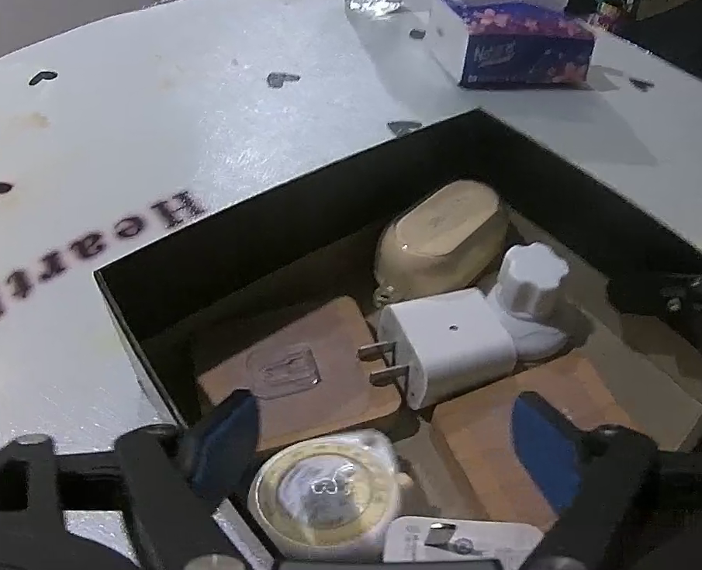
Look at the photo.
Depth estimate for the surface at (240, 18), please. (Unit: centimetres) Its depth is about 51.6 centimetres.
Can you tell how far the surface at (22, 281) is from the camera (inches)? 10.7 inches from the camera.
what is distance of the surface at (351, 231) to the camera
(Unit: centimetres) Around 26.2 centimetres.
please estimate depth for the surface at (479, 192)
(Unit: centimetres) The depth is 26.4 centimetres.
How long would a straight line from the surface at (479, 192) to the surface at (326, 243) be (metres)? roughly 0.075 metres
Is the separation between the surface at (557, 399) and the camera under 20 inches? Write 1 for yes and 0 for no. 1
